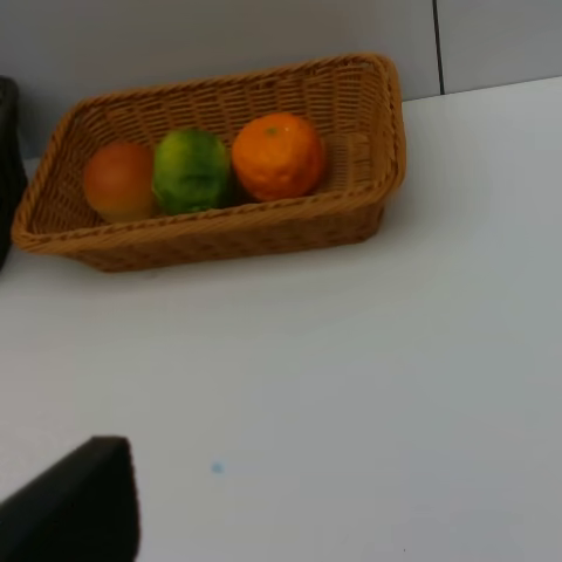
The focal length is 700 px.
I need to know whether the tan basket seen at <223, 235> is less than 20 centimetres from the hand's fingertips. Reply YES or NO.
NO
